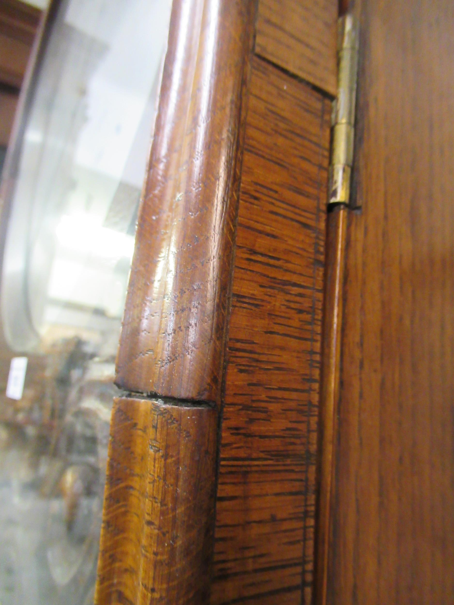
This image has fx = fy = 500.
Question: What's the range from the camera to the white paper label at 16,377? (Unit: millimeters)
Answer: 415 millimeters

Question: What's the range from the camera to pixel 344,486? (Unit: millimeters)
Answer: 209 millimeters

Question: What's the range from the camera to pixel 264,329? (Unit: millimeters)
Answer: 199 millimeters

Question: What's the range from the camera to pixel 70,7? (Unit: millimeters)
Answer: 454 millimeters

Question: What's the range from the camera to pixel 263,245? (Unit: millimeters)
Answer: 203 millimeters

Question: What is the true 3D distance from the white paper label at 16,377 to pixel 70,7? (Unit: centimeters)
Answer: 33 centimeters

